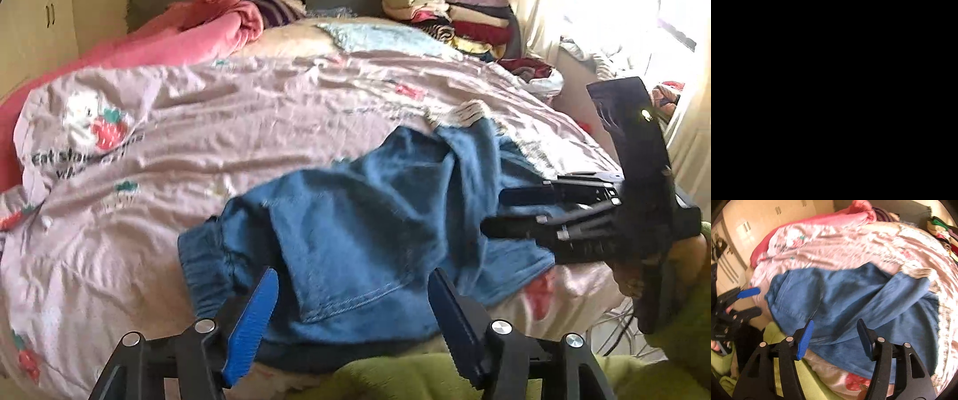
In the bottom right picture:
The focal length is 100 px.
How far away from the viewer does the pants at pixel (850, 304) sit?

18.3 centimeters

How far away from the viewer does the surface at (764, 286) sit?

32.1 centimeters

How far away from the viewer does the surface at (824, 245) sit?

39.9 centimeters

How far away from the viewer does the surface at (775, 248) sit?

45.4 centimeters

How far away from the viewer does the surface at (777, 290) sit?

22.7 centimeters

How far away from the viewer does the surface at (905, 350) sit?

5.4 centimeters

